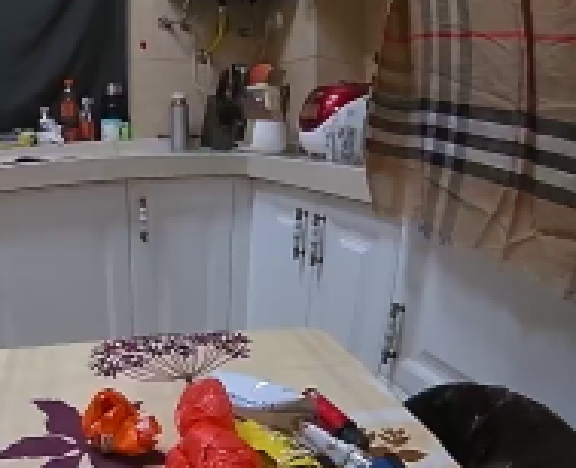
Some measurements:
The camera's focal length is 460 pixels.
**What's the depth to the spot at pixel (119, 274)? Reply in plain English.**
I'd say 115.8 cm.

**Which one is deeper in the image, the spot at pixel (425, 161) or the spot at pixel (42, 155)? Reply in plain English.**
The spot at pixel (42, 155), I'd say.

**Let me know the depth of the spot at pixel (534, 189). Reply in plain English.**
Roughly 53.6 cm.

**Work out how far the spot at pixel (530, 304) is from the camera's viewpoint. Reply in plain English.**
It's about 59.3 cm away.

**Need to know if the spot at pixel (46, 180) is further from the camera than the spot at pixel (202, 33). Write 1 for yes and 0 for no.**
0

